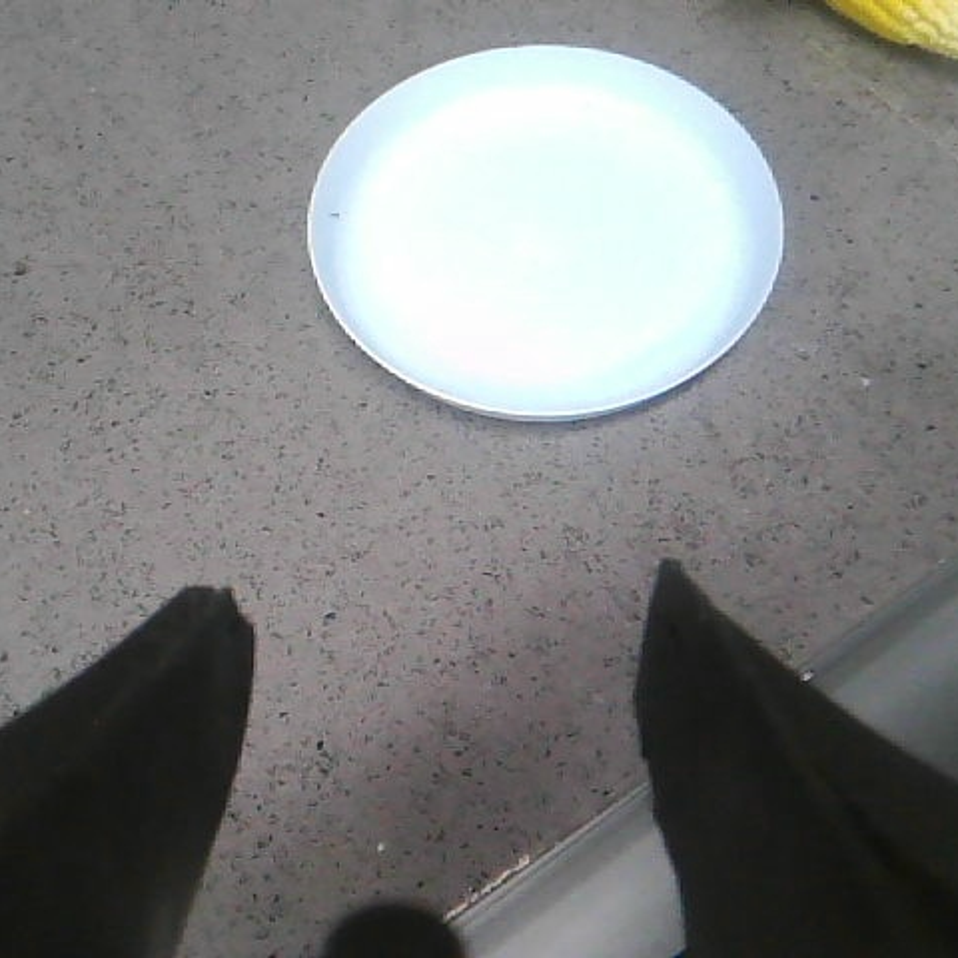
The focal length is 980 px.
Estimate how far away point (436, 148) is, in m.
0.417
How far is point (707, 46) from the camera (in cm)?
44.8
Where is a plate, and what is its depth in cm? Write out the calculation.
Pixel: (547, 228)
Edge pixels: (306, 233), (783, 233)
Size in the image = 783 - 306 = 477 px
True size: about 18.3 cm
Depth = focal length * true size / size in the image = 980 * 18.3 / 477 = 37.6 cm
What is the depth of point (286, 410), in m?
0.366
